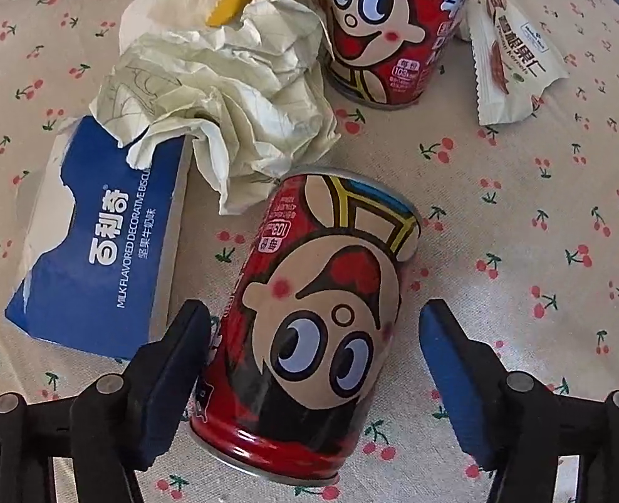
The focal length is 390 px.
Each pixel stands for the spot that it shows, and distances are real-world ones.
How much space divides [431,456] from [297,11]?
174mm

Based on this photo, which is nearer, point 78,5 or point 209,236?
point 209,236

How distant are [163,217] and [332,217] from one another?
2.32 inches

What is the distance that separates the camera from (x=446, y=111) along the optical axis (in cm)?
16.5

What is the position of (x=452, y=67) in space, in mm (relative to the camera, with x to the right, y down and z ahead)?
(75, -94, 174)

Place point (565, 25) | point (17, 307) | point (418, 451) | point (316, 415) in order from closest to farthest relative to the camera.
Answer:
point (316, 415), point (17, 307), point (418, 451), point (565, 25)

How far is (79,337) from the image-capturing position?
108 millimetres

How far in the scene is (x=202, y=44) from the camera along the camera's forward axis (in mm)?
103

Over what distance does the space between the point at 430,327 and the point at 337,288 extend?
33 mm

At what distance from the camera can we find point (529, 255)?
0.482 feet

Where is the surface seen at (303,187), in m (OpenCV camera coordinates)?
(-0.002, -0.017, 0.104)

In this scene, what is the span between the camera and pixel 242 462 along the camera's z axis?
3.32 inches

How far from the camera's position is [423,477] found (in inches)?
4.97

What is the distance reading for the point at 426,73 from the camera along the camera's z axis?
0.14 meters

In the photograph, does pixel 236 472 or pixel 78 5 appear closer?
pixel 236 472

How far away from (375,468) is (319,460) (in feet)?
0.18

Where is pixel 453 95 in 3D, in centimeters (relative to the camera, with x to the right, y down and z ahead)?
(7.1, -7.5, 16.8)

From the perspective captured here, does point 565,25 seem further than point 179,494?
Yes

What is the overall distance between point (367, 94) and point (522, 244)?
0.309ft

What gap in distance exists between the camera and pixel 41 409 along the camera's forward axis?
0.229 ft

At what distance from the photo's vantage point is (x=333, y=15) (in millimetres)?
130

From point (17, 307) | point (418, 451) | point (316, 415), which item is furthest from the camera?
point (418, 451)

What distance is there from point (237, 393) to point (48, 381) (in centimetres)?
9.5
